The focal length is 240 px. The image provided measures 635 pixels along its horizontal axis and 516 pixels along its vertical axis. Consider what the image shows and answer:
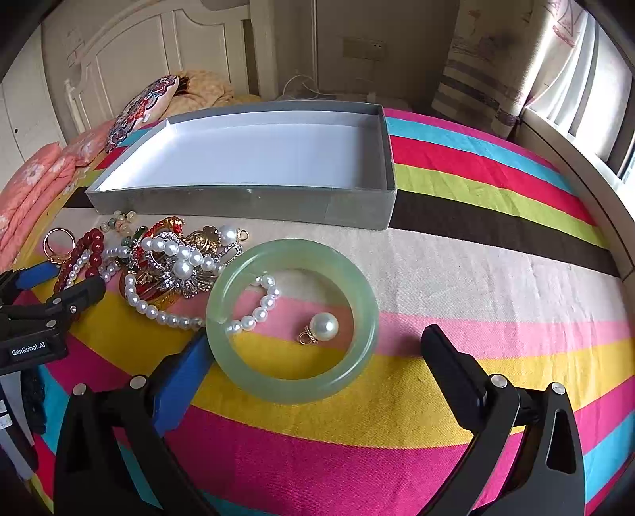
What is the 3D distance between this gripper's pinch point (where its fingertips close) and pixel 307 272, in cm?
3.3

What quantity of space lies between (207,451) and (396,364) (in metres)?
0.101

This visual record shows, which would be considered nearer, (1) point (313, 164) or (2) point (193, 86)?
(1) point (313, 164)

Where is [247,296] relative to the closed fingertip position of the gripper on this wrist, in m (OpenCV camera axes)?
(-0.040, -0.018, 0.001)

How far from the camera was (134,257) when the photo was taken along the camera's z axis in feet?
0.397

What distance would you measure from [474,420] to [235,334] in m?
0.110

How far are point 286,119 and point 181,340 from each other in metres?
0.255

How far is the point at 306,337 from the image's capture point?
0.114 metres

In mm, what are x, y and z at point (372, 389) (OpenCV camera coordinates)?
(25, 58, 100)

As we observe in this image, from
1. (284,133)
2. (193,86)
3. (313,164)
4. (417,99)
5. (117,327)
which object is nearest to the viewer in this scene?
(117,327)

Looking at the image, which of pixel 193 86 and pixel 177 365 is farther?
pixel 193 86

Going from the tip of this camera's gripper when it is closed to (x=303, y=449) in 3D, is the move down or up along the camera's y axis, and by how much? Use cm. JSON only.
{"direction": "down", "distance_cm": 4.5}

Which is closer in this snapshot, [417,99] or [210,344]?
[210,344]

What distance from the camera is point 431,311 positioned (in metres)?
0.122

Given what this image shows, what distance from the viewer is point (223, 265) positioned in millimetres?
129

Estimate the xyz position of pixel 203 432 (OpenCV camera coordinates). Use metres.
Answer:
(-0.055, 0.081, 0.086)

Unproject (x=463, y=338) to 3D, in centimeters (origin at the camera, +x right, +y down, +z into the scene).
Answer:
(7.8, 4.1, 11.1)

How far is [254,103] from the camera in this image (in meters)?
0.243

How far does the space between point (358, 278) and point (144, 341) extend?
4.99 inches

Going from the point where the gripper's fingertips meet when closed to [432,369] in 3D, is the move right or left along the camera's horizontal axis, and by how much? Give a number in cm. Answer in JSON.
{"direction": "right", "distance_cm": 5.0}

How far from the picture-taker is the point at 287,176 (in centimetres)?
19.0

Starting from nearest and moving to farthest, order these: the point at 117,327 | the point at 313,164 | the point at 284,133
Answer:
the point at 117,327
the point at 313,164
the point at 284,133

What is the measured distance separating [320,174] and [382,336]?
0.136 metres

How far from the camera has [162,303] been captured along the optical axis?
11.9 centimetres

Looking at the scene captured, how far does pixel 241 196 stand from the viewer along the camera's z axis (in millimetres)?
146

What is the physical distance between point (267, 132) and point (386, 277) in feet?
0.696

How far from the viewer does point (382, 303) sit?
126 millimetres
